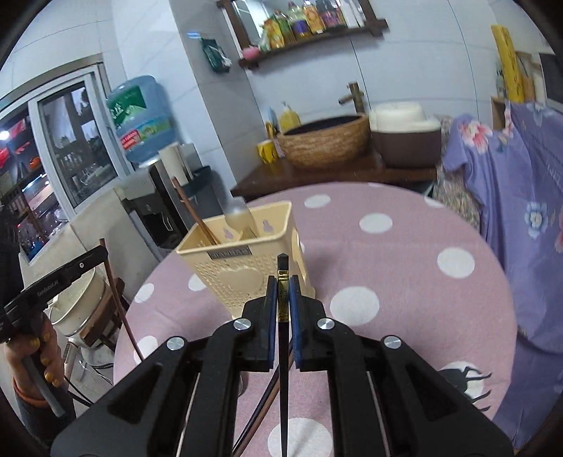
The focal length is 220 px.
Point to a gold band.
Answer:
(282, 299)

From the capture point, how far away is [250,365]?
0.203 ft

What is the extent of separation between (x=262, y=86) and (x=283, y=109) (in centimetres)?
17.9

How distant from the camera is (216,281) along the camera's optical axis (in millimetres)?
260

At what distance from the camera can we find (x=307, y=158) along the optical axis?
0.729 m

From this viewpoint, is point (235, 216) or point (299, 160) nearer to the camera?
point (235, 216)

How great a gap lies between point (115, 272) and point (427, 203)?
1.247m

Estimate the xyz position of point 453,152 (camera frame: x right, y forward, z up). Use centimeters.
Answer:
(50.0, 46.0, 21.8)

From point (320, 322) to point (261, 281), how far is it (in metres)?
0.174

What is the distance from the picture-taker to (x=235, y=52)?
2.860 ft

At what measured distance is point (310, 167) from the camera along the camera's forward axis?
0.764 metres

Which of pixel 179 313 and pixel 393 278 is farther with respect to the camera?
pixel 179 313

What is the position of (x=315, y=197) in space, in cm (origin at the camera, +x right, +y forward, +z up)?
(9.1, 58.7, 8.1)

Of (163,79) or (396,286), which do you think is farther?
(163,79)

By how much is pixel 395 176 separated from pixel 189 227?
828 mm

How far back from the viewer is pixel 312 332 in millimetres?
74

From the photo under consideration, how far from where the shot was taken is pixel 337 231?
1.419ft

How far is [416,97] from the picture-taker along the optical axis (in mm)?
734
